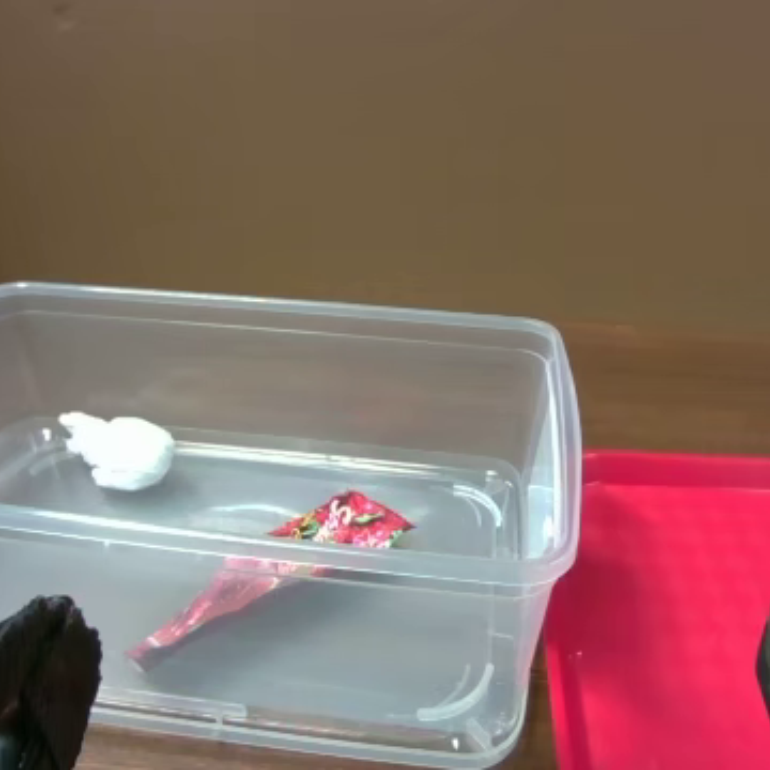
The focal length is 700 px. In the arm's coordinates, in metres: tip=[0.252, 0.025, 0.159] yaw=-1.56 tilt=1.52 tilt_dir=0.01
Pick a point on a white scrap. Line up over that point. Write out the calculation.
White scrap: pixel (125, 448)
Going straight down, the gripper lands: below the image
Offset right in the image ~ -0.162 m
Offset up in the image ~ 0.250 m
Image right, in the arm's axes = (cos(yaw), sin(yaw)) = (cos(-1.56), sin(-1.56)) = (0.011, -1.000)
Image up, in the arm's axes = (-sin(yaw), cos(yaw)) = (1.000, 0.011)
Move = offset right * image right + offset up * image up = -0.162 * (0.011, -1.000) + 0.250 * (1.000, 0.011) = (0.248, 0.165) m
Goal = tip + move = (0.252, 0.025) + (0.248, 0.165) = (0.500, 0.190) m
Length of the move = sqrt(0.248**2 + 0.165**2) = 0.298 m
Already lined up (within 0.02 m)? 0.298 >= 0.02, so no
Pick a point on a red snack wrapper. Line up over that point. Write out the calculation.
Red snack wrapper: pixel (349, 522)
Going straight down, the gripper lands: below the image
Offset right in the image ~ -0.035 m
Offset up in the image ~ 0.206 m
Image right, in the arm's axes = (cos(yaw), sin(yaw)) = (cos(-1.56), sin(-1.56)) = (0.011, -1.000)
Image up, in the arm's axes = (-sin(yaw), cos(yaw)) = (1.000, 0.011)
Move = offset right * image right + offset up * image up = -0.035 * (0.011, -1.000) + 0.206 * (1.000, 0.011) = (0.206, 0.037) m
Goal = tip + move = (0.252, 0.025) + (0.206, 0.037) = (0.458, 0.062) m
Length of the move = sqrt(0.206**2 + 0.037**2) = 0.209 m
Already lined up (within 0.02 m)? 0.209 >= 0.02, so no
